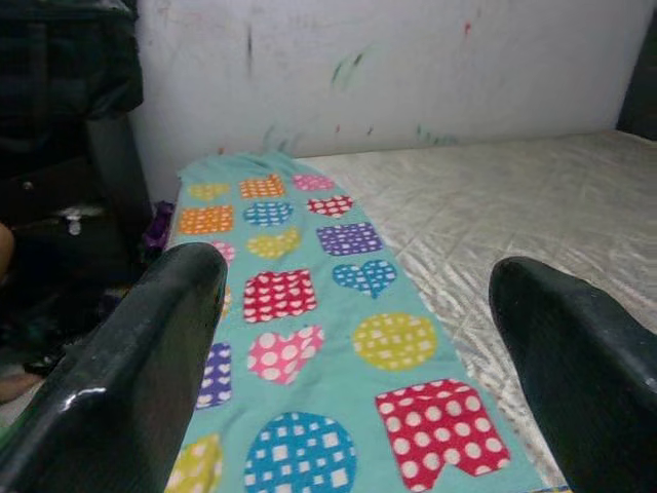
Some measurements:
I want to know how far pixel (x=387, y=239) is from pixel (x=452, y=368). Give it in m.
0.370 metres.

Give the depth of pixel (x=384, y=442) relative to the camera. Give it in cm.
49.1 centimetres.

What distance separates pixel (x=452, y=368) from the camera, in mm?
586 millimetres.

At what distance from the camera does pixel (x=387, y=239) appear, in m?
0.903 metres.

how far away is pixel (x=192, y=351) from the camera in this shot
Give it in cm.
8.0 centimetres.

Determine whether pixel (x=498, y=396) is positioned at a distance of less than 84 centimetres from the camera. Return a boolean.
True

